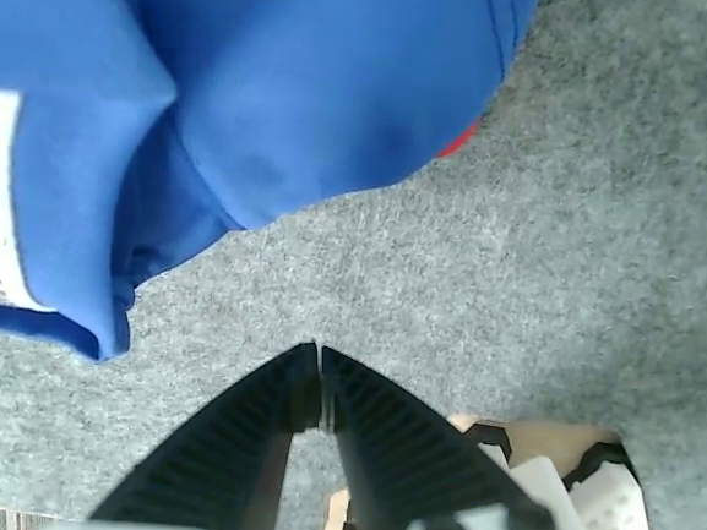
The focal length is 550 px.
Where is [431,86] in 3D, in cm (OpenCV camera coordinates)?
(1.9, -4.3, 13.3)

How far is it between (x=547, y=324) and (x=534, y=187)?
55 millimetres

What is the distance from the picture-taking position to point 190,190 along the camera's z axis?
0.136 m

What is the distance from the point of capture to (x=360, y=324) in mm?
214

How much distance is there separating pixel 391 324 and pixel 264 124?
0.110 meters

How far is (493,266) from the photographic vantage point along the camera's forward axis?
204mm

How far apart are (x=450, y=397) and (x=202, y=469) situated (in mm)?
149

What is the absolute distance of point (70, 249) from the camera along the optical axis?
0.104 metres

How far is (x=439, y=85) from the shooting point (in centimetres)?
13.4

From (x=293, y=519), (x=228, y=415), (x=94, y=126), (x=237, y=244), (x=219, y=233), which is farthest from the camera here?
(x=293, y=519)

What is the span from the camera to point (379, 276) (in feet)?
0.676

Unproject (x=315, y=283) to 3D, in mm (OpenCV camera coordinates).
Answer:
(-14, 7, 207)

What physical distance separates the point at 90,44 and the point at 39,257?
0.185ft

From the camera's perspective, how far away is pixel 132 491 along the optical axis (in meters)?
0.083

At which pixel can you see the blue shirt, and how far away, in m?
(304, 80), 0.119 m

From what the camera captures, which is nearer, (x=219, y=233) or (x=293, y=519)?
(x=219, y=233)

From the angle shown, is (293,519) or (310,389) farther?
(293,519)

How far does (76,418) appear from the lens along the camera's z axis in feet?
0.754
